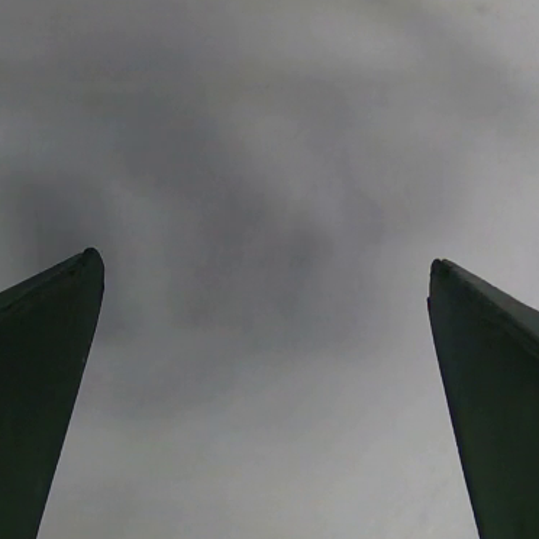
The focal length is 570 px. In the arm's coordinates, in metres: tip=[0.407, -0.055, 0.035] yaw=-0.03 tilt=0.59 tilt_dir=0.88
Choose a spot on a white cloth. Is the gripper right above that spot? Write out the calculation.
White cloth: at (480, 64)
Going straight down, the gripper lands at: (237, 231)
Error right in the picture ≈ 0.077 m
Error up in the picture ≈ 0.045 m
Picture right, in the arm's axes = (cos(yaw), sin(yaw)) = (cos(-0.03), sin(-0.03)) = (1.000, -0.030)
Picture up, in the arm's axes = (-sin(yaw), cos(yaw)) = (0.030, 1.000)
Move = error right × picture right + error up × picture up = 0.077 × (1.000, -0.030) + 0.045 × (0.030, 1.000) = (0.078, 0.043) m
Target = tip + move = (0.407, -0.055) + (0.078, 0.043) = (0.485, -0.012) m
Distance to move = √(0.078² + 0.043²) = 0.089 m
Lined up (within 0.02 m)? 0.089 ≥ 0.02, so no
